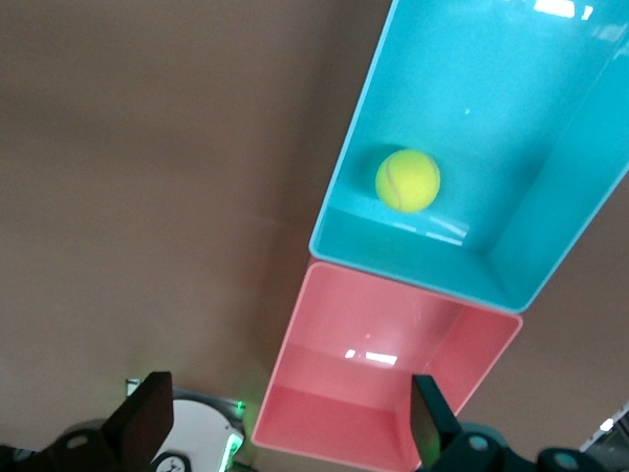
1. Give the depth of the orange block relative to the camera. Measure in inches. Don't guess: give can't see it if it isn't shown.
can't see it
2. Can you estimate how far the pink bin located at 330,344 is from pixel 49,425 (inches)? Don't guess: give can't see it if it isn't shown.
The distance is about 21.6 in.
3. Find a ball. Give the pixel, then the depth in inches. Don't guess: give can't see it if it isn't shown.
408,180, 15.7 in
